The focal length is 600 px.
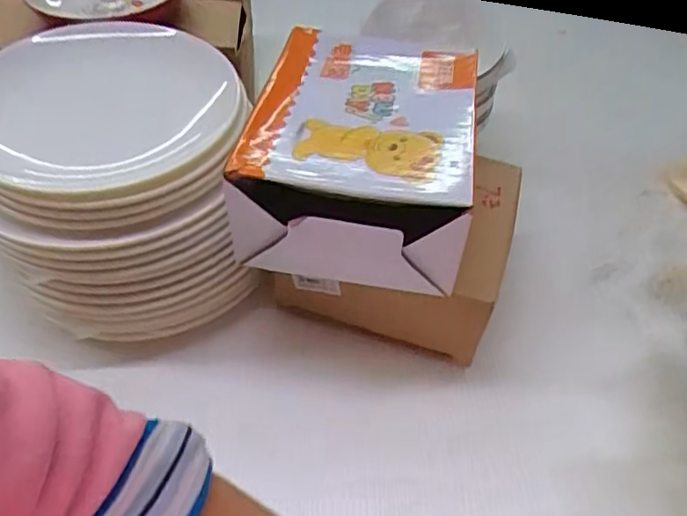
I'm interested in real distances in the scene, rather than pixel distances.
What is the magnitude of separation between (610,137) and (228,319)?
513 mm

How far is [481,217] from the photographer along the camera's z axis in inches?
21.58

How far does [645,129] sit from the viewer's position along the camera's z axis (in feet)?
2.428

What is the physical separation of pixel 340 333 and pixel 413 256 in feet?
0.495

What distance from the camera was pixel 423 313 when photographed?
536mm

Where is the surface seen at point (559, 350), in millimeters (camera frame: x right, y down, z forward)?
(196, 83, 547)

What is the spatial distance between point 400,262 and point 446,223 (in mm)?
54

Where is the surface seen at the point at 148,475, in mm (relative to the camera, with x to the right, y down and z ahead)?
(-88, 98, 271)

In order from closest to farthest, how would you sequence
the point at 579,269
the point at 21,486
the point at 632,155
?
the point at 21,486, the point at 579,269, the point at 632,155

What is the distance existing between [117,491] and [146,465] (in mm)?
16

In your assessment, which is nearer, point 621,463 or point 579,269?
point 621,463

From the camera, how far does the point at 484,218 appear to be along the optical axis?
54.4cm

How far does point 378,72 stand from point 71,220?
0.288 meters

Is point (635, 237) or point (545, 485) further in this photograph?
point (635, 237)

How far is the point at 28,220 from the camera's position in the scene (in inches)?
18.46

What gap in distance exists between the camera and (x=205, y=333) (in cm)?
54.7

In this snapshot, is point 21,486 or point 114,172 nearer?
point 21,486

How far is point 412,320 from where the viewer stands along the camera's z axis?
544mm

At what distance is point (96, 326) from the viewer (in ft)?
1.679

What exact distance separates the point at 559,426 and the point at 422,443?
0.397 ft

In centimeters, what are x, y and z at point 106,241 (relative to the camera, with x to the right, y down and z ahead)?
(-18.6, -1.3, 47.3)

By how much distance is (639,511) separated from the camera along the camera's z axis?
19.83 inches

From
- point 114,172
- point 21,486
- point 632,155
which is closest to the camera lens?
point 21,486
